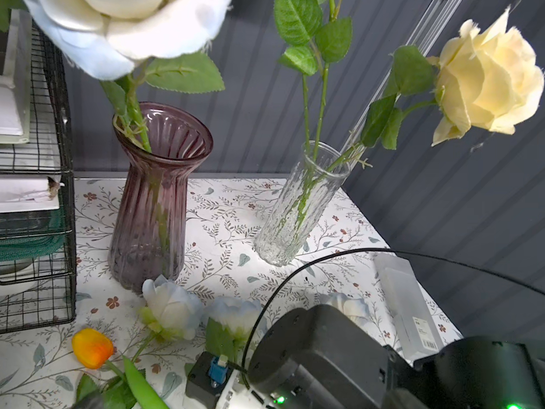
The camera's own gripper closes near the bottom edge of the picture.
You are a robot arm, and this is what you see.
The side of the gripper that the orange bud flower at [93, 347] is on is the left.
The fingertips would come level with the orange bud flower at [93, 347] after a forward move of 171 millimeters.
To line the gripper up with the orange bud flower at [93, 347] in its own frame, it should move 160 millimeters to the left and 152 millimeters down.
